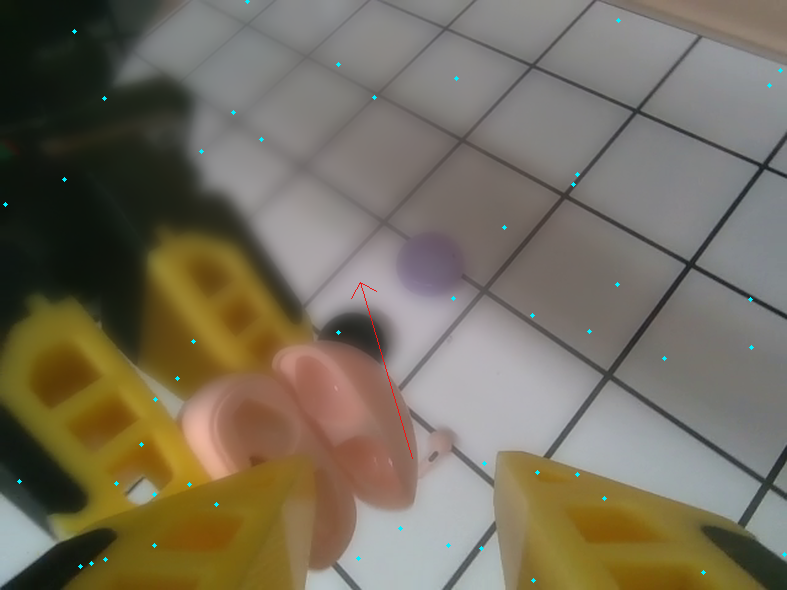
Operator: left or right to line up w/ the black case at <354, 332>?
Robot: left
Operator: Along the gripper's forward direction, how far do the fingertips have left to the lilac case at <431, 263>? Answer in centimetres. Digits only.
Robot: 25.2
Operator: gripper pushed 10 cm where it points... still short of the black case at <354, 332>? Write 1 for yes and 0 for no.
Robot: 1
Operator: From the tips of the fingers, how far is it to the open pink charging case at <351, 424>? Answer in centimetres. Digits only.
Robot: 2.1
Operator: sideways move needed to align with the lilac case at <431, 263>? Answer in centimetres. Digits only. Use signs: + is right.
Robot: +2.4
